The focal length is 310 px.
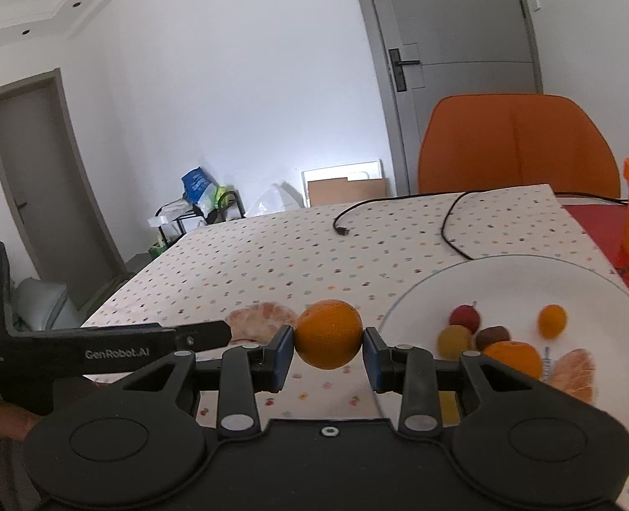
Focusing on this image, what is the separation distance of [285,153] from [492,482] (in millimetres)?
1840

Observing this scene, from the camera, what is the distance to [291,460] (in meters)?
0.047

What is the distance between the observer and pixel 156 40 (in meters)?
1.539

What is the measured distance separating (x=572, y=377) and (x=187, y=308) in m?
0.386

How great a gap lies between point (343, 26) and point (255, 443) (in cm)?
174.1

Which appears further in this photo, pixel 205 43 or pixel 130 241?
pixel 130 241

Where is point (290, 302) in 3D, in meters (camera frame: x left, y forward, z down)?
(0.025, 0.319, 0.048)

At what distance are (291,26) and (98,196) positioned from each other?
222.6cm

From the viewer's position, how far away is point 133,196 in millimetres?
2243

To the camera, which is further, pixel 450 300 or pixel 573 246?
pixel 573 246

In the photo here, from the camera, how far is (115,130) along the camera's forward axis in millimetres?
1960

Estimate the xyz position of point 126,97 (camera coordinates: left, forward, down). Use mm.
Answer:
(1411, 1800, -1172)

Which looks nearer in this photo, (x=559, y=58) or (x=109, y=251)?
(x=559, y=58)

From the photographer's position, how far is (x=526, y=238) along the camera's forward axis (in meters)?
0.307

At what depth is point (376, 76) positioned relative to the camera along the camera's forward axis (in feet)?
4.511

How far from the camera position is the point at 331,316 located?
131 millimetres

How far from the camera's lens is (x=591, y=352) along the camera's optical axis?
0.484ft

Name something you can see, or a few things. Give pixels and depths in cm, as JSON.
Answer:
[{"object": "peeled segment", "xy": [576, 372], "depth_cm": 12.9}, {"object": "plate", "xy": [409, 303], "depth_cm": 22.1}, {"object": "red mat", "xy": [593, 228], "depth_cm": 28.6}]
